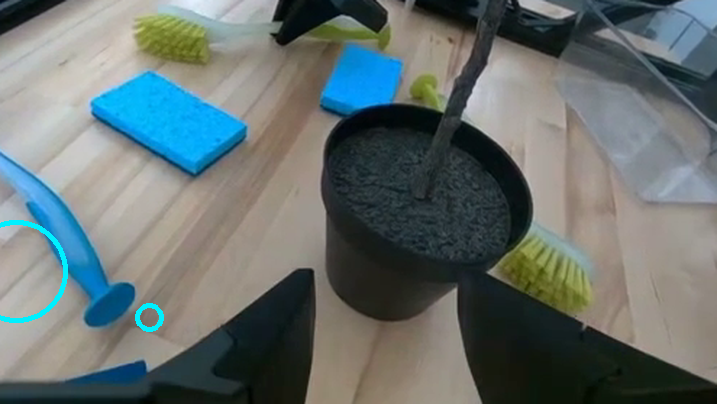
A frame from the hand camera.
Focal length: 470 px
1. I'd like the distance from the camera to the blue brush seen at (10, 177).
~28.7 cm.
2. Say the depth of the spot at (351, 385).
~27.2 cm.
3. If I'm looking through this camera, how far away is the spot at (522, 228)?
~25.9 cm.
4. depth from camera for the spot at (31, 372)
~23.4 cm.
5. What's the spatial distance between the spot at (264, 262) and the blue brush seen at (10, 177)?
~16.7 cm.
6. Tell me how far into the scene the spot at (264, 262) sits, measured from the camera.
~31.3 cm.
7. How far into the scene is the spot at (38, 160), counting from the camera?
~32.4 cm.
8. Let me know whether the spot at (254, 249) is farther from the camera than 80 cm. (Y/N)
N.
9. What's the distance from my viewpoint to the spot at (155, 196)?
~32.8 cm.
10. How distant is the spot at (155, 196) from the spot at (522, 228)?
~24.4 cm.
